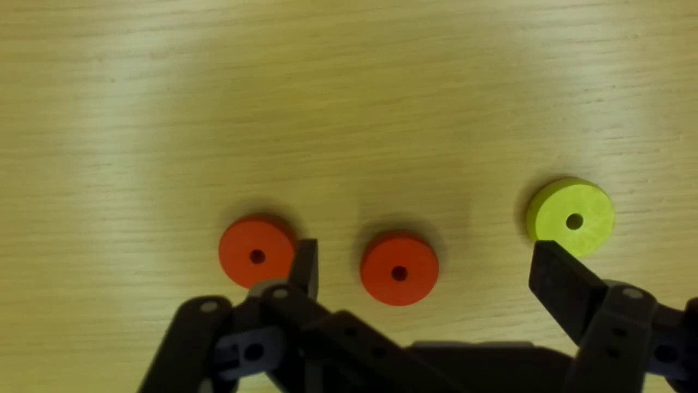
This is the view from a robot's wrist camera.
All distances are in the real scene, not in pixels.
1. How far is the spot at pixel [525, 135] from the spot at pixel [267, 235]?
That's roughly 12.5 cm.
2. How far is the spot at pixel [471, 46] from the spot at pixel [257, 124]?
That's roughly 9.9 cm.
3. How far is the spot at pixel [546, 252] from the spot at pixel [505, 61]?
That's roughly 8.2 cm.
4. How much extra distance from the camera does the spot at pixel [471, 46] have compared with the spot at pixel [546, 252]?
Around 2.2 cm deeper.
5. From this vantage point, how far off is the spot at pixel [505, 61]?
Close to 17.1 cm.
